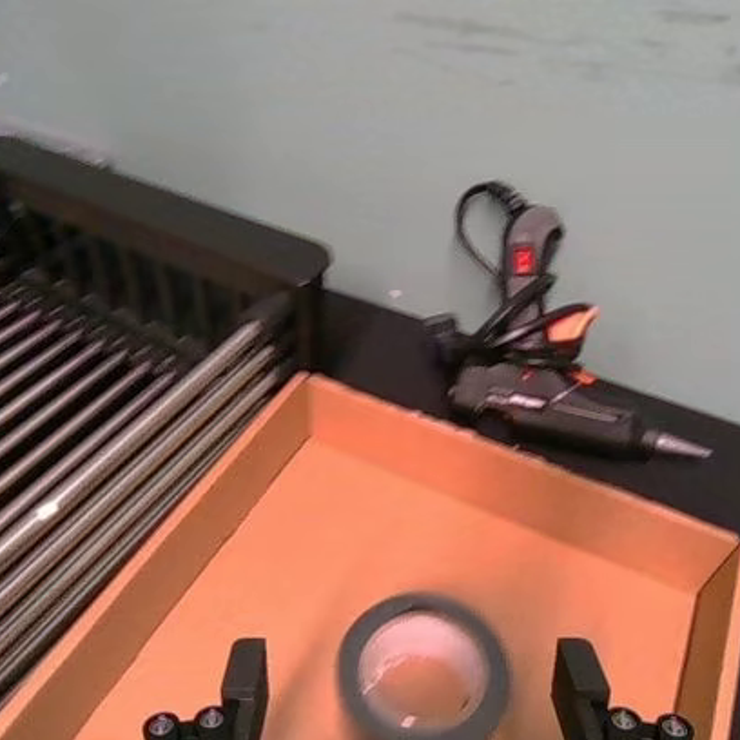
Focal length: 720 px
Question: Tell me if the small thick grey-silver tape roll would slide into a 4.9 in opening without touching the sides.
Answer: Yes.

Question: Checking: how far is the small thick grey-silver tape roll seen at column 416, row 626 from the brown box seen at column 349, row 503? Round it.
Answer: Approx. 3 in.

Question: depth check: the brown box vs the small thick grey-silver tape roll, which is farther
Answer: The brown box.

